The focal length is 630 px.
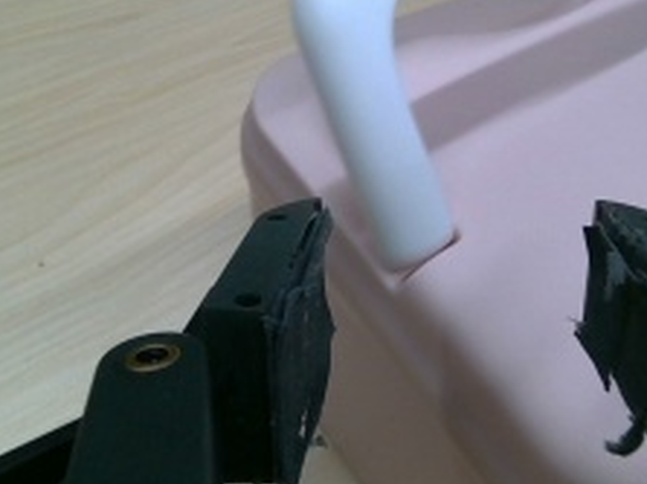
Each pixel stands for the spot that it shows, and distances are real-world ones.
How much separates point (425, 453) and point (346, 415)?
1.94 inches

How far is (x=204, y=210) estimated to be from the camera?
337mm

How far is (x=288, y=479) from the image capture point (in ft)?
0.26

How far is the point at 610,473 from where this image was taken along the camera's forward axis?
0.13 m

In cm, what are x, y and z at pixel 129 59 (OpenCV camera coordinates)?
(-11.7, -11.3, 40.0)

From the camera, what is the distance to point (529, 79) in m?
0.19

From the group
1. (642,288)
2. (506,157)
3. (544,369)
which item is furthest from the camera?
(506,157)

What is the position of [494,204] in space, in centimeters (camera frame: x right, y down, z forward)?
(4.5, -1.0, 16.0)

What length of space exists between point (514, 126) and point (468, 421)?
3.34 inches

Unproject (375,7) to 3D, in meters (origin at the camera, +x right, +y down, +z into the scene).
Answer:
(0.011, -0.047, 0.125)

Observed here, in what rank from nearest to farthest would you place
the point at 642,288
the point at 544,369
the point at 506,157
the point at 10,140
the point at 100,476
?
1. the point at 100,476
2. the point at 642,288
3. the point at 544,369
4. the point at 506,157
5. the point at 10,140

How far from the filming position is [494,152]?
0.17 meters

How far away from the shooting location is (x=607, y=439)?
12.9cm

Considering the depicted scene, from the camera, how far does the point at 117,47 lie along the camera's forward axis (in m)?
0.41

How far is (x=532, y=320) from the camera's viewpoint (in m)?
0.14

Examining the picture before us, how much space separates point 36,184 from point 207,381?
0.31 metres

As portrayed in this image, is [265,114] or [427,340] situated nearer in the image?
[427,340]

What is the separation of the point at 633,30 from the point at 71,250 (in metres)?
0.27

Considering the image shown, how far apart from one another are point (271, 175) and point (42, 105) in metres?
0.24

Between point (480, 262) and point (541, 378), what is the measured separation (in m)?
0.03

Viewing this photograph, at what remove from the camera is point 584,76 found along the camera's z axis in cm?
18.9

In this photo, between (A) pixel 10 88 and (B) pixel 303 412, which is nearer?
(B) pixel 303 412

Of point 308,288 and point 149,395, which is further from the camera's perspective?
point 308,288
